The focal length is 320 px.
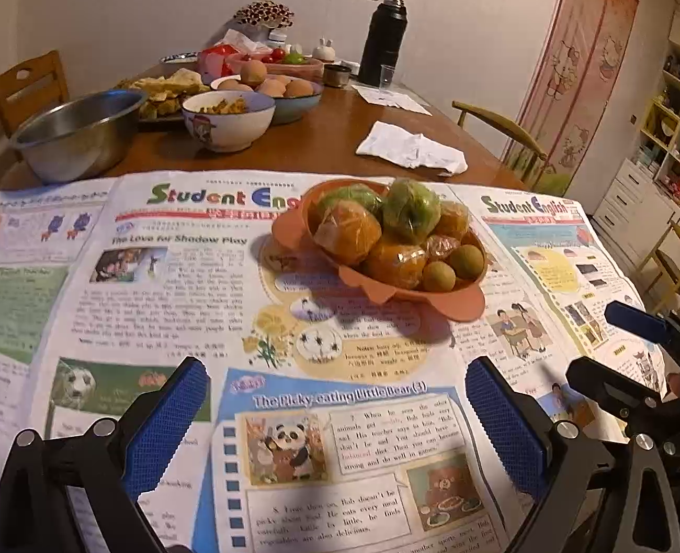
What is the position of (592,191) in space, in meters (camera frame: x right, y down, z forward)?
(2.219, -0.736, 2.111)

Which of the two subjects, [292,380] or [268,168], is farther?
[268,168]

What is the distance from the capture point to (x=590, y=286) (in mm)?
302

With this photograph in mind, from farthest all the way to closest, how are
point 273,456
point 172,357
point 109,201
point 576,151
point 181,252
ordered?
point 576,151
point 109,201
point 181,252
point 172,357
point 273,456

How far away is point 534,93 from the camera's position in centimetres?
132.6

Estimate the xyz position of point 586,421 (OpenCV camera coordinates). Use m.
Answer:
(0.189, 0.111, 0.175)

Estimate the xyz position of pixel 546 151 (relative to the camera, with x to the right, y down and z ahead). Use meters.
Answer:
(1.329, -0.799, 1.650)

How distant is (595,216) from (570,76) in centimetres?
171.5

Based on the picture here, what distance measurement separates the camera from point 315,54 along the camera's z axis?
0.72 m

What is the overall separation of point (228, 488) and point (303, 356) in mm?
87

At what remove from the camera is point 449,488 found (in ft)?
0.45

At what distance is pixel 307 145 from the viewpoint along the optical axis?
39.8cm

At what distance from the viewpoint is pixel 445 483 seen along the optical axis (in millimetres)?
139

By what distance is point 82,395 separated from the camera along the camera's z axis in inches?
5.08

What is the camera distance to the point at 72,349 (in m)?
0.14

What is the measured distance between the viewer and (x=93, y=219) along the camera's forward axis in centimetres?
22.4

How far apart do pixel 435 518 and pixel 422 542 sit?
1.5 centimetres

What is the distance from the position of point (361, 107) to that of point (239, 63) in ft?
0.86

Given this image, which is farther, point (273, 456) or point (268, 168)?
point (268, 168)

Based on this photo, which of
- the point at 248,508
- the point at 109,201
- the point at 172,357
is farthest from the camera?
the point at 109,201

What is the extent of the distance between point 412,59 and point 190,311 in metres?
1.37

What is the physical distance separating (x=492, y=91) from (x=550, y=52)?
48.1cm

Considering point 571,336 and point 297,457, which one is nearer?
point 297,457
